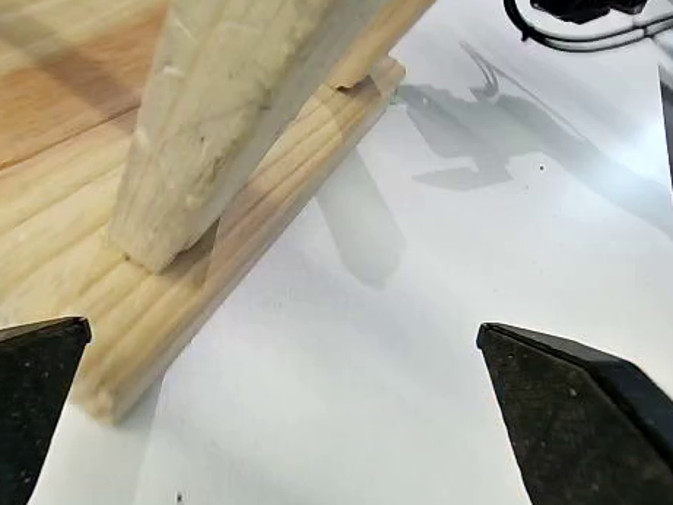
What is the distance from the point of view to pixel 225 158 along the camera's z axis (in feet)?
0.29

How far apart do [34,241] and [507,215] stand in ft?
0.84

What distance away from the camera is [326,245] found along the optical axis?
0.665 ft

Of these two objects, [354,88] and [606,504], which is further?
[354,88]

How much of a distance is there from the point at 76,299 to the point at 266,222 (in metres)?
0.07

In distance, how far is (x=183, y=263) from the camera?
0.14 m

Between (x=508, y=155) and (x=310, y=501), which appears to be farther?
(x=508, y=155)

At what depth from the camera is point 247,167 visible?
9.7 centimetres

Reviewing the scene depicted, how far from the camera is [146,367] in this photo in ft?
0.38

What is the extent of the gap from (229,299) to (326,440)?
61 millimetres

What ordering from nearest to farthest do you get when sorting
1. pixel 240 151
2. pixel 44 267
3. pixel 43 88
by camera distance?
pixel 240 151, pixel 44 267, pixel 43 88

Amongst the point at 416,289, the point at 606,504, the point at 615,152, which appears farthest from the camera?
the point at 615,152

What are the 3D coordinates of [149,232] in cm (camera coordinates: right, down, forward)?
(-5.0, -0.5, 11.5)

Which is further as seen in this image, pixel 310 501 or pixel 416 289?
pixel 416 289

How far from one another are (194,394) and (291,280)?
63mm

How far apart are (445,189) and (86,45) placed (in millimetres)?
197

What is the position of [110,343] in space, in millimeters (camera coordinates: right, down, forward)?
(-61, 24, 112)

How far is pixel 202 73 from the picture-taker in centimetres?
7.8

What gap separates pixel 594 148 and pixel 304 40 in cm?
40.5

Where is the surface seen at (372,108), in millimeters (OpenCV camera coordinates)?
(18, -73, 238)

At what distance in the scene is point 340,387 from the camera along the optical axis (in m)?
0.16

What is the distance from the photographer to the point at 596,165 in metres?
0.39

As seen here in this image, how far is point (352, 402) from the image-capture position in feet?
0.53
